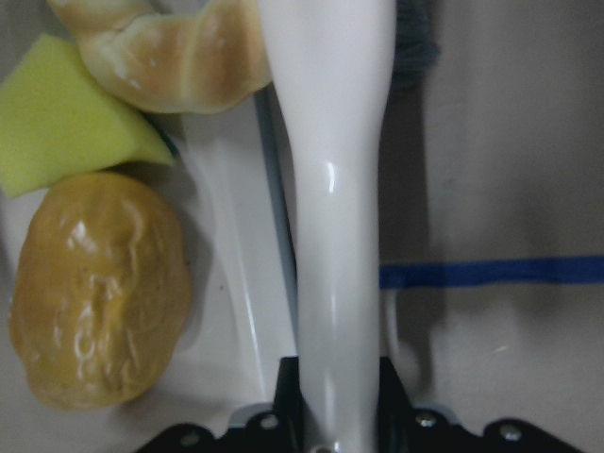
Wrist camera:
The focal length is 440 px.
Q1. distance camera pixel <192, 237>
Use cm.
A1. 19.4 cm

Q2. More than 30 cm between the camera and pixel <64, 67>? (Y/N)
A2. N

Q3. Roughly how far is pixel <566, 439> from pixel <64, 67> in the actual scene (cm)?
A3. 22.4 cm

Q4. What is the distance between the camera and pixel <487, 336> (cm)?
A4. 15.8 cm

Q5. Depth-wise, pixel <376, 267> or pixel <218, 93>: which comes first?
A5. pixel <376, 267>

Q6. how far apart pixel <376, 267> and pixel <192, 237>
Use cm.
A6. 9.8 cm

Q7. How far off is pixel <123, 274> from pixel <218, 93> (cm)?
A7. 7.0 cm

